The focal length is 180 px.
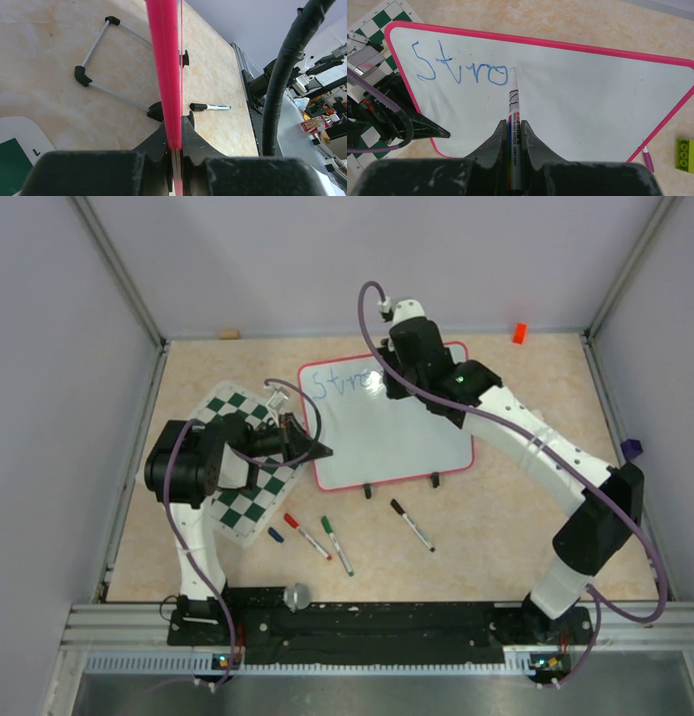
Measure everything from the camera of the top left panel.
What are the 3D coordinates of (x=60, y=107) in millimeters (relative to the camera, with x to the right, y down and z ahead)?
(-112, 9, 170)

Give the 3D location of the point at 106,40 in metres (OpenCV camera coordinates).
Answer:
(-0.103, -0.085, 0.260)

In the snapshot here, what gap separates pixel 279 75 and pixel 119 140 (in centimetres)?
16.6

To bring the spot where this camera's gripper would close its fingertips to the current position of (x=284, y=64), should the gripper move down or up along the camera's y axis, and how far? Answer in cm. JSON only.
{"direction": "up", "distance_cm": 3.5}

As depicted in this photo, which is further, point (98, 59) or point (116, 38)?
point (116, 38)

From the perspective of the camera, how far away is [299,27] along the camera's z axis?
0.071 meters

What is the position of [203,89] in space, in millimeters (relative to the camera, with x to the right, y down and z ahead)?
(59, -17, 387)

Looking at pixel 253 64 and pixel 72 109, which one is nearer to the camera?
pixel 72 109

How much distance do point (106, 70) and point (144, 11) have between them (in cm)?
22.6

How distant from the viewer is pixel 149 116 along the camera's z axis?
239 mm

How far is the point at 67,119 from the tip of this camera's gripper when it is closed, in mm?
107

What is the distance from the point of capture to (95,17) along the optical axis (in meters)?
0.271

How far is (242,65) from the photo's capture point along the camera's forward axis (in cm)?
71.2

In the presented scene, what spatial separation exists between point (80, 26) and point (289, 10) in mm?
775

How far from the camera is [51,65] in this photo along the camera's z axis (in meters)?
0.185

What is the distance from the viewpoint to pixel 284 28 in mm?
744

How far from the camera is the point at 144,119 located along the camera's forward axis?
0.764 feet

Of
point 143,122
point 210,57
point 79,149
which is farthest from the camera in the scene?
point 210,57

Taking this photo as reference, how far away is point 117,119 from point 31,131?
0.080m

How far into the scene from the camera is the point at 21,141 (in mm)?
136

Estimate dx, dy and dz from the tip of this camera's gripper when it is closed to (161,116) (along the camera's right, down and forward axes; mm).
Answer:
(-21, 6, 95)

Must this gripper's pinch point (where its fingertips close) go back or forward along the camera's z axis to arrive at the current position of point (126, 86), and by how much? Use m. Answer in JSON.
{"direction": "forward", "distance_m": 0.092}

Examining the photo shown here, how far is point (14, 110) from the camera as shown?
0.144 metres

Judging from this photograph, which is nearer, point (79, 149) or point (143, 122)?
point (79, 149)

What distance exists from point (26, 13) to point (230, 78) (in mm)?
487

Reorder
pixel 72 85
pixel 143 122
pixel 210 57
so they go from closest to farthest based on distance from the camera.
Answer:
pixel 72 85
pixel 143 122
pixel 210 57

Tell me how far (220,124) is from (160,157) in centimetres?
30.4
